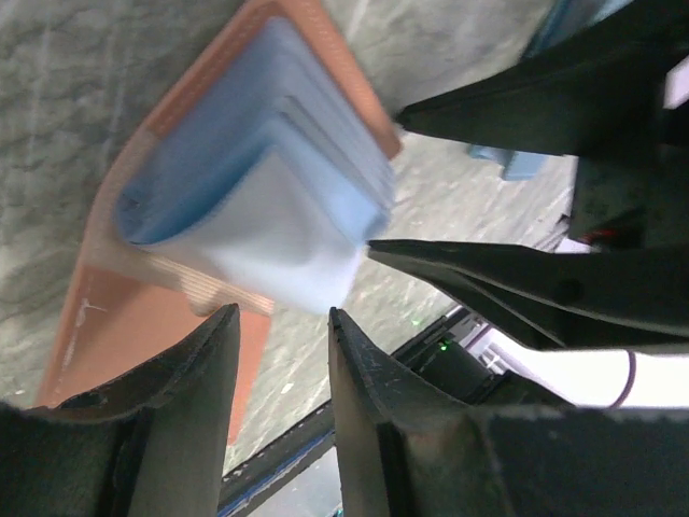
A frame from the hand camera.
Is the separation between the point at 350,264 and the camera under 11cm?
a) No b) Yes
a
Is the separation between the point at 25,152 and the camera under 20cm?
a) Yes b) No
a
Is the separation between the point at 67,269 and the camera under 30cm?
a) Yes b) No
a
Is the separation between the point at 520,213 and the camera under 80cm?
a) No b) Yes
b
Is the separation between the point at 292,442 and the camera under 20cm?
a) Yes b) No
b
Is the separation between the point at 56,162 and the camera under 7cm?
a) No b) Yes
a
